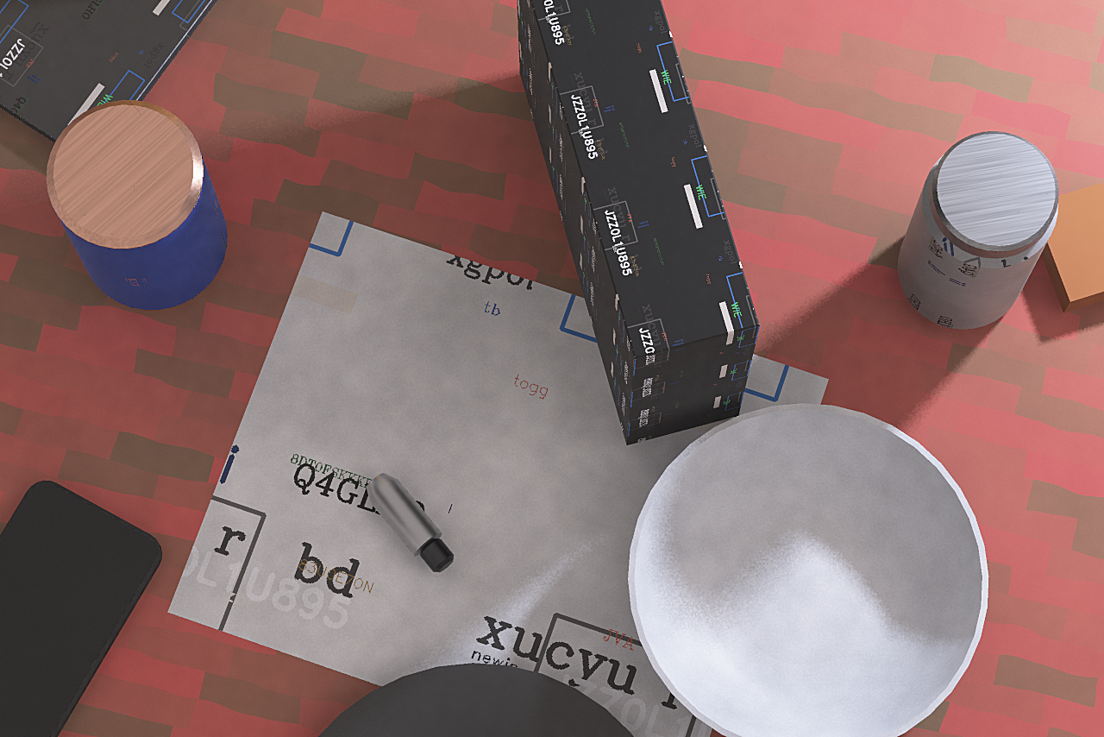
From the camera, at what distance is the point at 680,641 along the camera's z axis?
1.391 m

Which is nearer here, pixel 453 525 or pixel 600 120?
pixel 600 120

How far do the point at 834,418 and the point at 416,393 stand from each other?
20.9 centimetres

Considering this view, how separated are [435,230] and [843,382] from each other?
0.719ft

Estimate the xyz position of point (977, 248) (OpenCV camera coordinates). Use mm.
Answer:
(196, -55, 1329)

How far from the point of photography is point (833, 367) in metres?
1.446

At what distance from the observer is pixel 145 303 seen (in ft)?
4.720

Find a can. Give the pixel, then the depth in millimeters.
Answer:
(138, 204), 1354 millimeters

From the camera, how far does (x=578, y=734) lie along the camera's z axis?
1.385 m

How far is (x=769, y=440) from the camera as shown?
1409mm

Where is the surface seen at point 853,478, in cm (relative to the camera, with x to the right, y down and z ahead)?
(14.8, 5.4, 141.6)

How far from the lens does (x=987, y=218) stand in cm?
133.1

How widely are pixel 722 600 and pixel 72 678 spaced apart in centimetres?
31.7

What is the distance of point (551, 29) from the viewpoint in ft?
4.327

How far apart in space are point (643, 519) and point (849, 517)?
0.109 m

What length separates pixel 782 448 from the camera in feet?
4.633

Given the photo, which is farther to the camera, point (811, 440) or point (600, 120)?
point (811, 440)

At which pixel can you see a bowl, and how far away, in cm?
(808, 576), 141.3 cm
